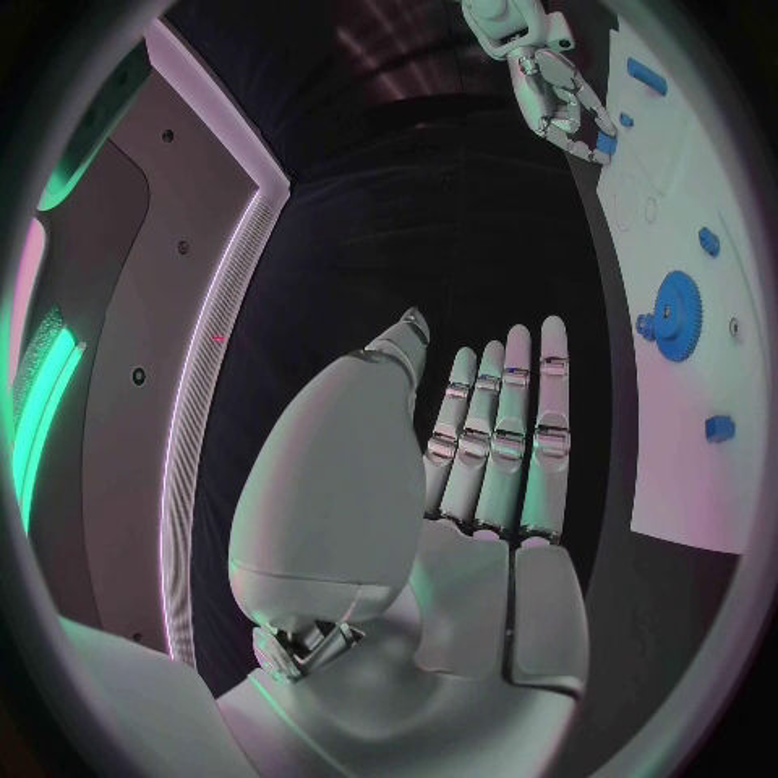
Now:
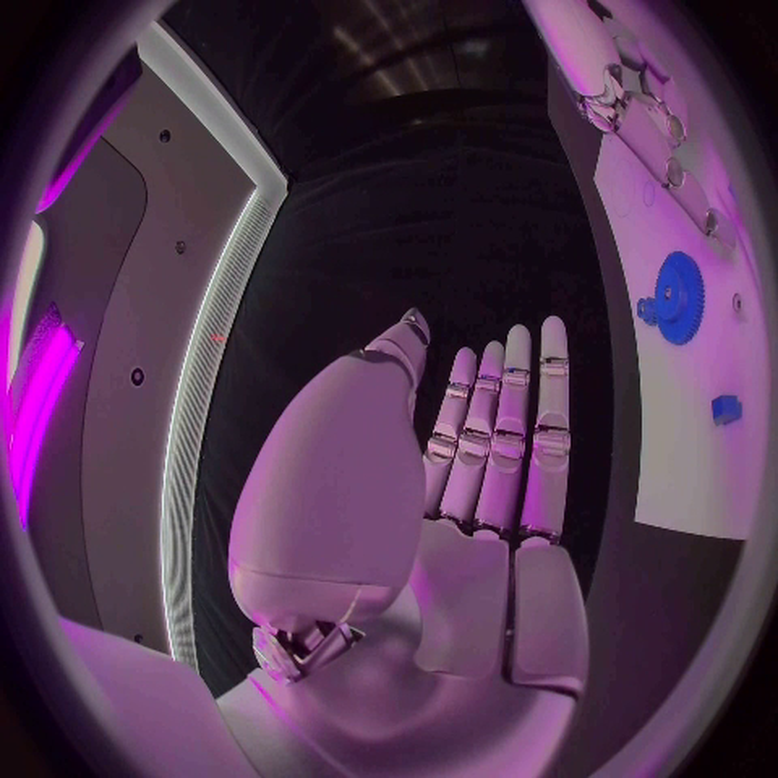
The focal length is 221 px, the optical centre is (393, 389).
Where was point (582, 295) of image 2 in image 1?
[583, 301]
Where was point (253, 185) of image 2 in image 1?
[256, 187]
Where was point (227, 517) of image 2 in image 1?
[227, 518]
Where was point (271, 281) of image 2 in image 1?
[273, 282]
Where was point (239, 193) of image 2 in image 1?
[241, 194]
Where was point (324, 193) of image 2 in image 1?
[327, 196]
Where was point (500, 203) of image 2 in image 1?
[501, 208]
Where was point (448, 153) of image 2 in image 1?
[450, 157]
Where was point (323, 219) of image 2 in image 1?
[325, 222]
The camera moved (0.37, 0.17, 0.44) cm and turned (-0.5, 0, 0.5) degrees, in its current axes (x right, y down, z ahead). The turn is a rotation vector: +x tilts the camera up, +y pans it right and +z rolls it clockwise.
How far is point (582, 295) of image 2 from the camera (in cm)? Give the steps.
In image 1: (583, 301)
Lens distortion: too large to triangulate
Depth by eye: about 47.7 cm
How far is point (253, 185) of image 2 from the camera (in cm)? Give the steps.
In image 1: (256, 187)
Lens distortion: too large to triangulate
Depth by eye: about 115.2 cm
